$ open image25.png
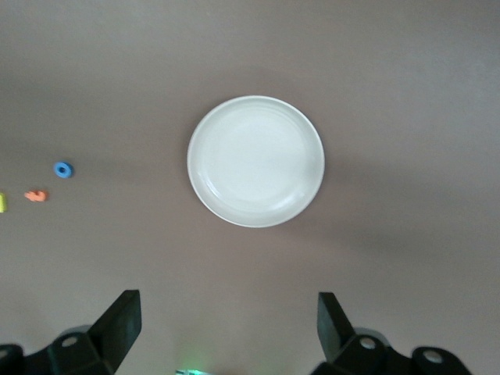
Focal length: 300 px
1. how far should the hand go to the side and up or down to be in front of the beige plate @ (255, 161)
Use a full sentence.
For a straight-on approach to the beige plate @ (255, 161), shift the end effector 2.0 cm to the right and 6.6 cm up.
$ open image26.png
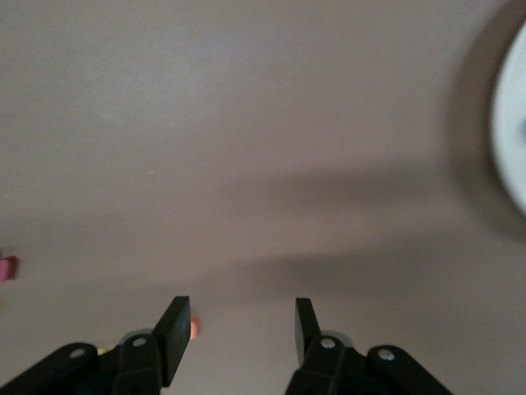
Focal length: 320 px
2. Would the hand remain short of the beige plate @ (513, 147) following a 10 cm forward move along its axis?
No
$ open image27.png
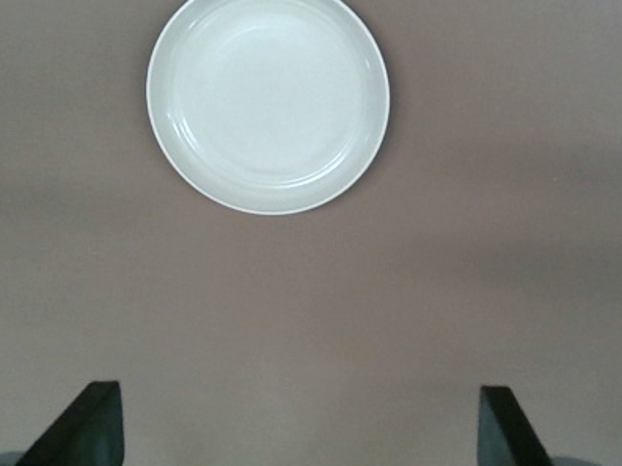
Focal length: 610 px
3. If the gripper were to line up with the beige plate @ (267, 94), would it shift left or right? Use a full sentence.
Relative to my fingers, the beige plate @ (267, 94) is on my left.
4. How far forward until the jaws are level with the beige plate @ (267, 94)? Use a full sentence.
Only counting the approach direction, the beige plate @ (267, 94) is forward of the fingertip plane by 36.7 cm.
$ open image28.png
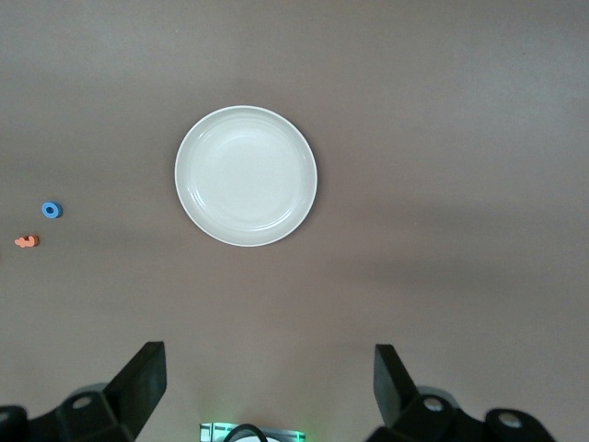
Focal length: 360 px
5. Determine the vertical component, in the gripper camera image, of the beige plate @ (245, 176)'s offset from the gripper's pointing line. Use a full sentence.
The gripper's vertical error to the beige plate @ (245, 176), expressed in its own frame, is 8.5 cm up.
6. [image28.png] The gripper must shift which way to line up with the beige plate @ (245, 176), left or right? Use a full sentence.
Relative to my fingers, the beige plate @ (245, 176) is on my left.
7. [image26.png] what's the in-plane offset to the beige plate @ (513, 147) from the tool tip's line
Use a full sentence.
Before approaching the beige plate @ (513, 147), the arm must first move 18.2 cm to the right and 8.8 cm up.
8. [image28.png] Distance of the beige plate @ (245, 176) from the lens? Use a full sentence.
Along the camera's viewing axis, the beige plate @ (245, 176) is 51.7 cm out.
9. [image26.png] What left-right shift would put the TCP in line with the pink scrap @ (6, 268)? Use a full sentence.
The side-to-side move that centers the gripper on the pink scrap @ (6, 268) is 19.6 cm to the left.
